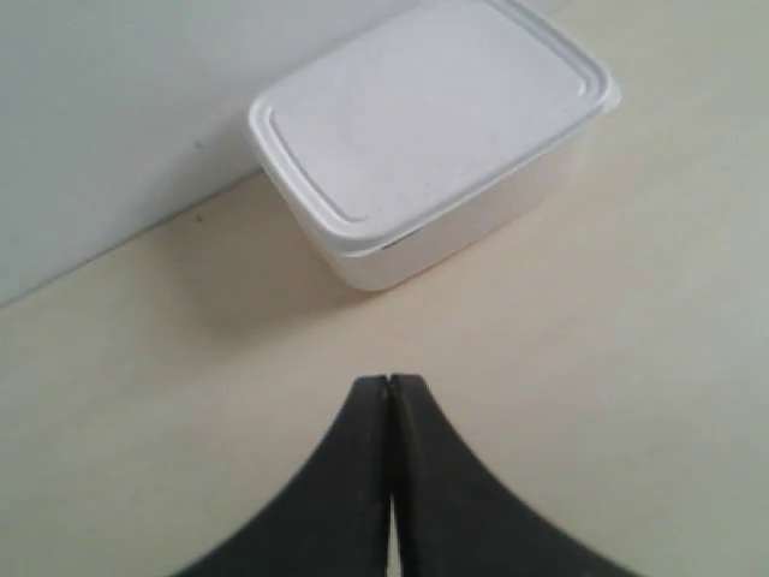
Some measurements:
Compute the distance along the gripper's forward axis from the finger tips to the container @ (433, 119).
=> That'd be 237mm.
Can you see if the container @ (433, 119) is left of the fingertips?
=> No
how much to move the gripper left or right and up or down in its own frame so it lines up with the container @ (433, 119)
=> Move 27mm to the right and 30mm up.
